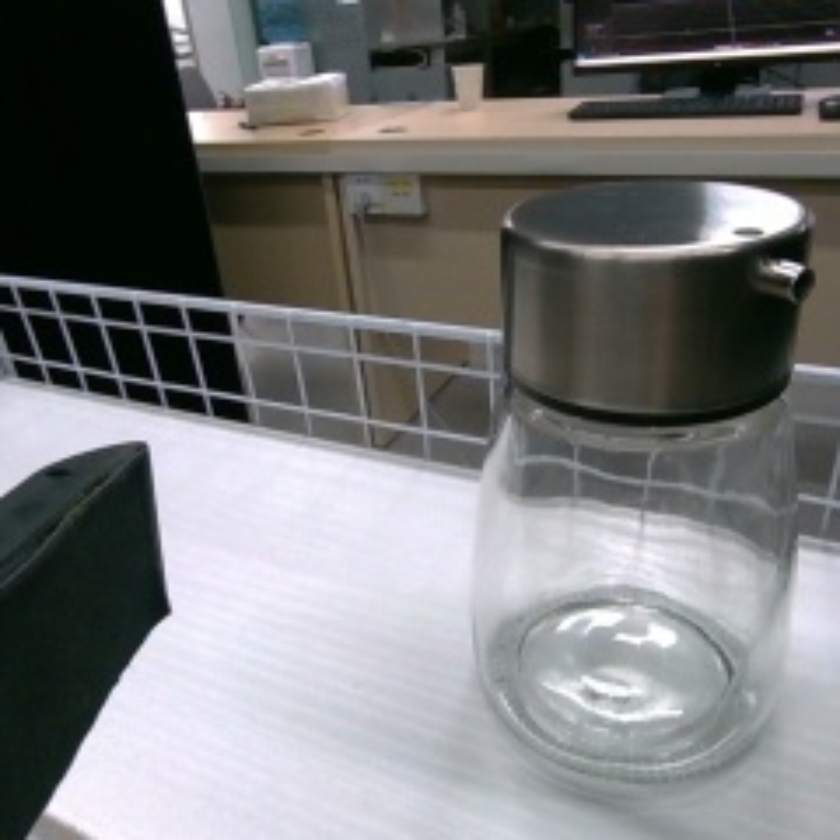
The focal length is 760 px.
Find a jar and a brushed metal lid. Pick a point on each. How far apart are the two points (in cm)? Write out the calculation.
Jar: pixel (642, 481), depth ≈ 12.5 cm
Brushed metal lid: pixel (656, 271), depth ≈ 10.8 cm
Gap in the image plane ≈ 3.1 cm
Depth gap = 12.5 - 10.8 = 1.7 cm
Total distance = √(gap in the image plane² + depth gap²) = √(3.1² + 1.7²) = 3.5 cm
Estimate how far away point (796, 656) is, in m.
0.178
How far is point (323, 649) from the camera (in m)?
0.191
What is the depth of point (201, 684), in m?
0.184
